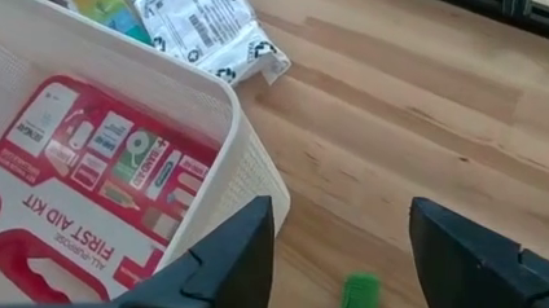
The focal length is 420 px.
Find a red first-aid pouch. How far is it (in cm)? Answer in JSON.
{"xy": [86, 185], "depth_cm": 32.4}
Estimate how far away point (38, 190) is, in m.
0.330
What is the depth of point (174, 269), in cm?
6.8
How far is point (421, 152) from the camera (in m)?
0.375
